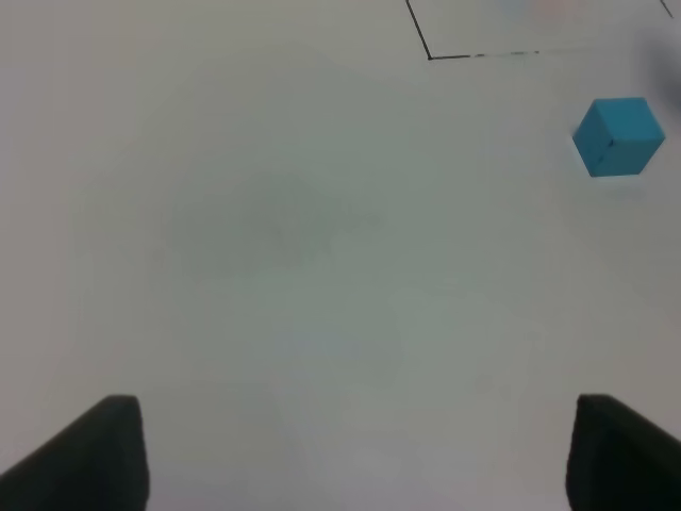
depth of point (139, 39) Approximately 47.5 cm.
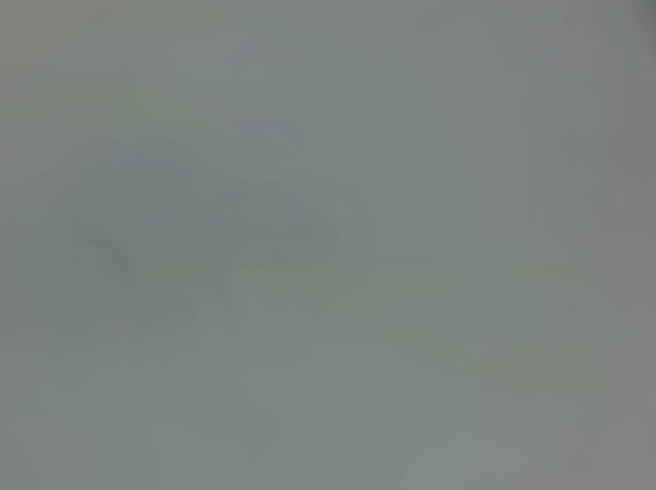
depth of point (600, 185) Approximately 42.4 cm.
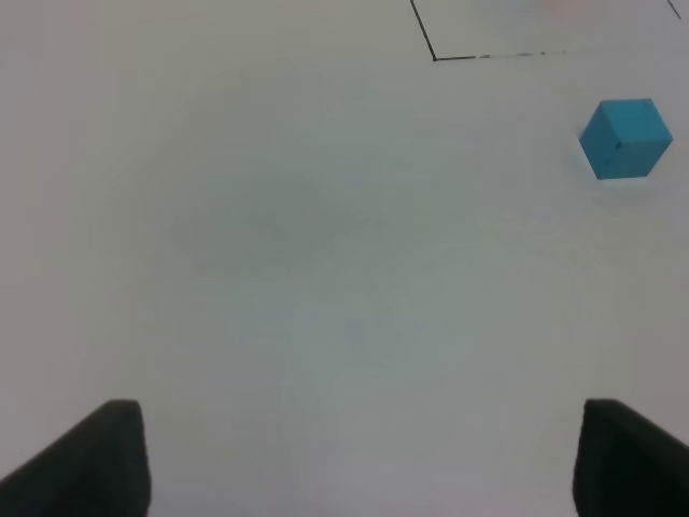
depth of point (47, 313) Approximately 34.4 cm.
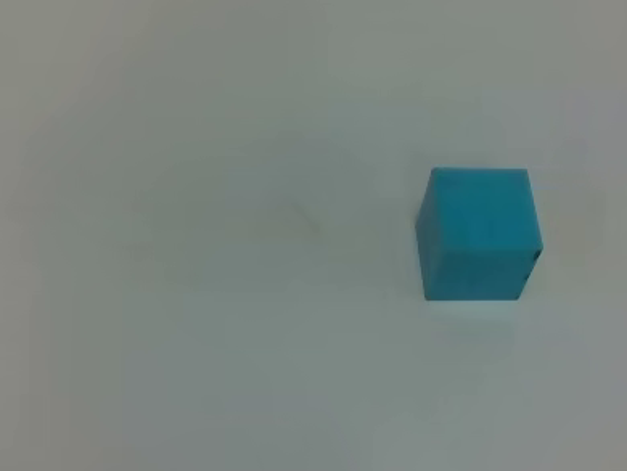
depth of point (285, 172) Approximately 40.3 cm.
